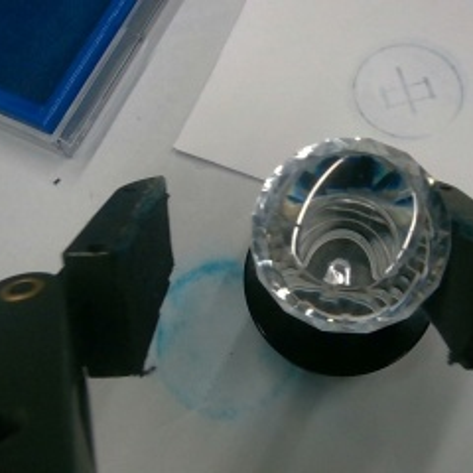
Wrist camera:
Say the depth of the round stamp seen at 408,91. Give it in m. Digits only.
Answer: 0.155
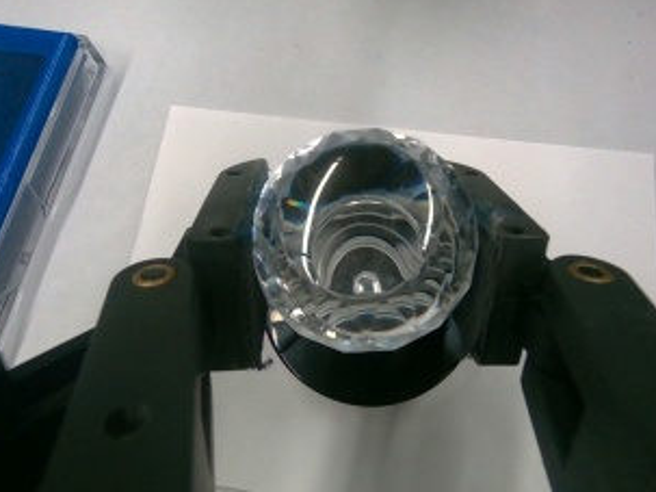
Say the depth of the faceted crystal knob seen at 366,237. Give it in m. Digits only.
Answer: 0.099
